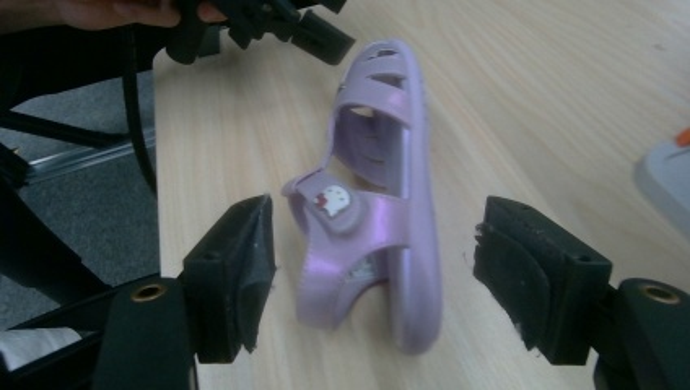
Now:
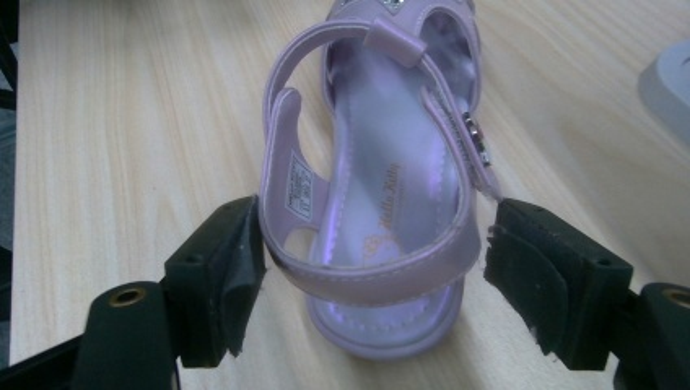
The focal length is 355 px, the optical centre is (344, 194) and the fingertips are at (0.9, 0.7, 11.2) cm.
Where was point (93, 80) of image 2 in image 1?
[213, 142]
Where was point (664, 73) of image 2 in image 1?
[651, 166]
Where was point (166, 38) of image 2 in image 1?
[267, 112]
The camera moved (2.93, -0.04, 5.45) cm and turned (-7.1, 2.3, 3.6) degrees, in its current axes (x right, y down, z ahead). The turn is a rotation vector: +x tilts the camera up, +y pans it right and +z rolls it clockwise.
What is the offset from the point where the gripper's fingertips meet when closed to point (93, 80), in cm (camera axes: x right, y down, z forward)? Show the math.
Match in image 1: (213, 142)
Lens distortion: small
With the camera's turn undone = (213, 142) rotated by (7.1, -2.3, -3.6) degrees = (188, 104)
Shift in x = 188 - 93 = 95 px
Pixels from centre = 188 - 344 = -156 px
Depth = (focal length * move right - pixels from centre * move ahead) / shift = (355 * 2.93 - (-156) * 5.45) / 95 = (1040.15 - (-850.2)) / 95 = 1890.35 / 95 = 19.9 cm
Right of the camera: about -14.2 cm
Down from the camera: about -6.5 cm
From the fingertips = (right, down, depth) - fingertips = (-14.2, -6.5, 19.9) - (0.9, 0.7, 11.2) = (-15.1, -7.2, 8.7) cm
Between the fingers? no
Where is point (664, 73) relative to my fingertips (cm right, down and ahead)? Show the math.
Match in image 1: (651, 166)
Lens distortion: small
With the camera's turn undone = (651, 166) rotated by (7.1, -2.3, -3.6) degrees = (629, 104)
Shift in x = 629 - 664 = -35 px
Pixels from centre = 629 - 344 = 285 px
Depth = (focal length * move right - pixels from centre * move ahead) / shift = (355 * 2.93 - 285 * 5.45) / (-35) = (1040.15 - 1553.25) / (-35) = -513.1 / (-35) = 14.7 cm
Right of the camera = (x - centre x) * depth / focal length = (664 - 344) * 14.7 / 355 = 13.3 cm
Down from the camera = (y - centre y) * depth / focal length = (73 - 194) * 14.7 / 355 = -5.0 cm
From the fingertips = (right, down, depth) - fingertips = (13.3, -5.0, 14.7) - (0.9, 0.7, 11.2) = (12.4, -5.7, 3.5) cm
Between the fingers? no
